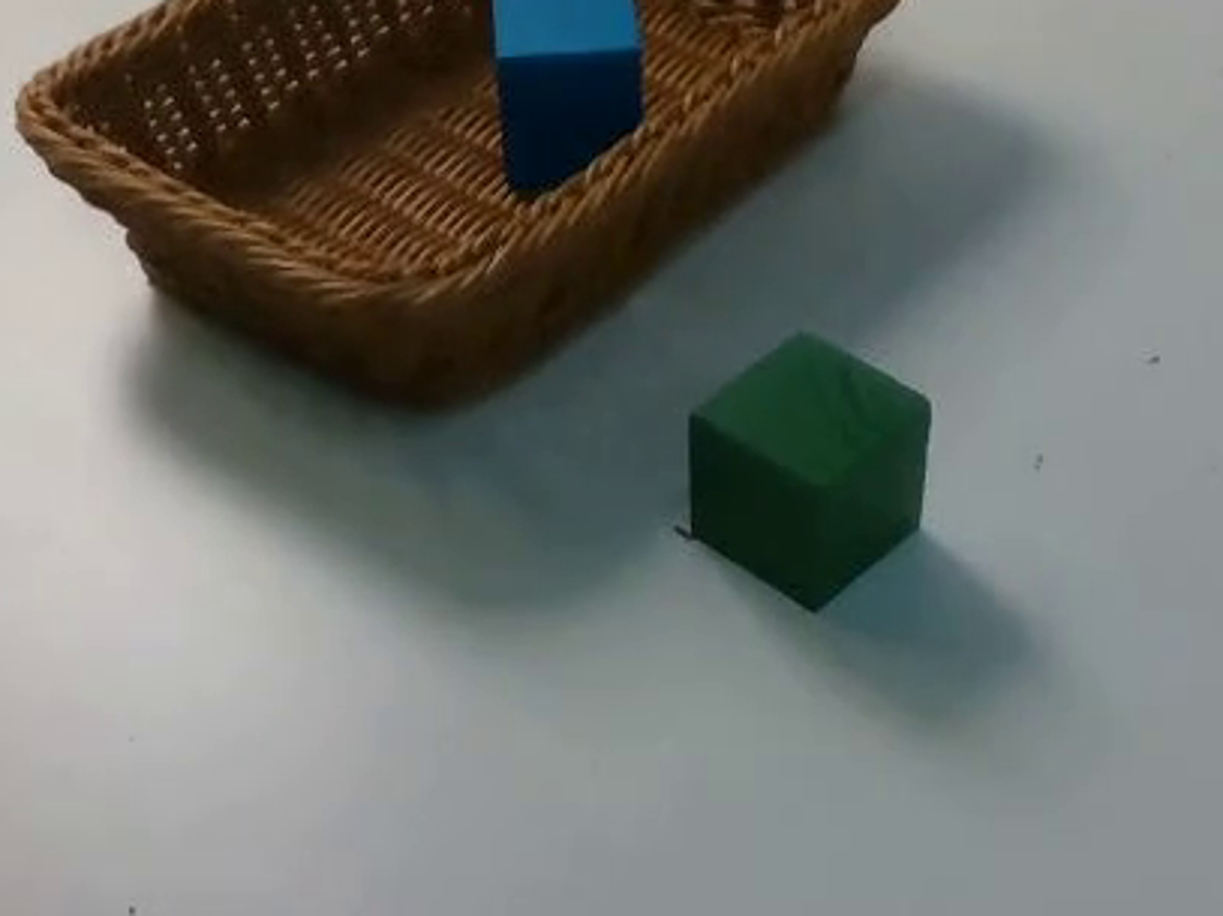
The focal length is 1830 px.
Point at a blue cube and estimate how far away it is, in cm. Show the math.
Position in the image: (566, 31)
Opposite edges: (501, 89), (641, 76)
Size in pixels = sqrt((641 - 501)^2 + (89 - 76)^2) = 141 px
True size ≈ 4.8 cm
Distance = focal length * true size / size in pixels = 1830 * 4.8 / 141 = 62.3 cm
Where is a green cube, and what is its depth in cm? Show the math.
Position in the image: (812, 442)
Opposite edges: (745, 565), (871, 367)
Size in pixels = sqrt((871 - 745)^2 + (565 - 367)^2) = 235 px
True size ≈ 6.7 cm
Distance = focal length * true size / size in pixels = 1830 * 6.7 / 235 = 52.2 cm
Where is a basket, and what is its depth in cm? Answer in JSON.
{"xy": [286, 130], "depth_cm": 68.0}
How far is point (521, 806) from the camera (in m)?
0.488
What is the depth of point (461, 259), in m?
0.533
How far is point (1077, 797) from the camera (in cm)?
48.4
